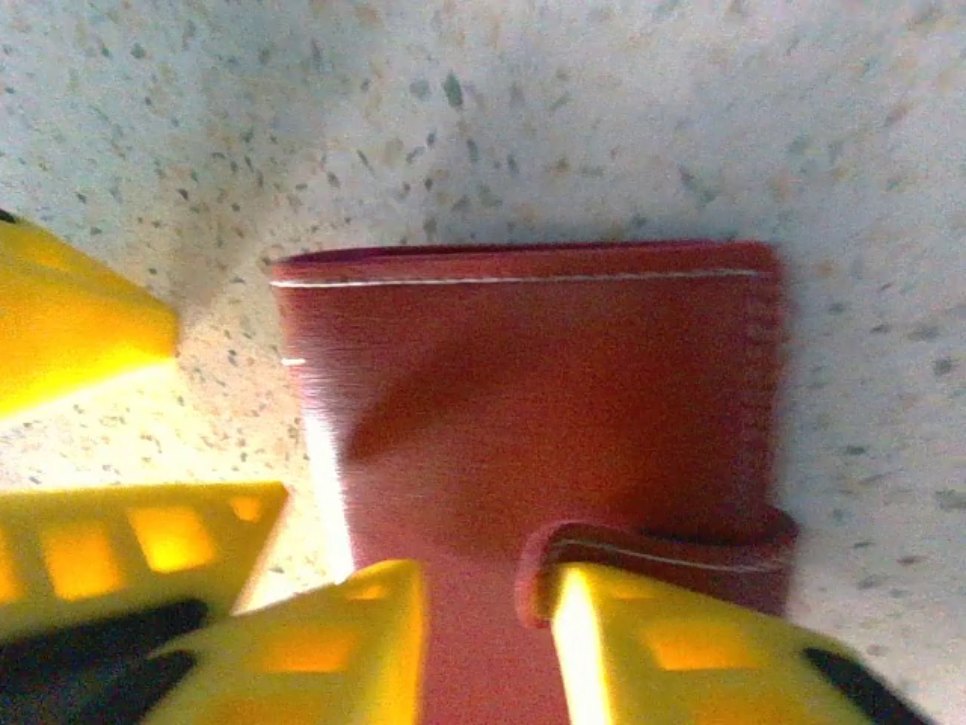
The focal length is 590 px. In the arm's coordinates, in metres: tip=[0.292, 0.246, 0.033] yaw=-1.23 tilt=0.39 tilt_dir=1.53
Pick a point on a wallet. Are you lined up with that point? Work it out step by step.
Wallet: pixel (521, 408)
Going straight down, the gripper lands at: (508, 562)
Gap right in the image ≈ 0.002 m
Gap up in the image ≈ 0.028 m
Image right, in the arm's axes = (cos(yaw), sin(yaw)) = (cos(-1.23), sin(-1.23)) = (0.334, -0.942)
Image up, in the arm's axes = (-sin(yaw), cos(yaw)) = (0.942, 0.334)
Move = gap right × image right + gap up × image up = 0.002 × (0.334, -0.942) + 0.028 × (0.942, 0.334) = (0.027, 0.007) m
New position = tip + move = (0.292, 0.246) + (0.027, 0.007) = (0.319, 0.253) m
Length of the move = √(0.027² + 0.007²) = 0.028 m
Lined up (within 0.02 m)? 0.028 ≥ 0.02, so no
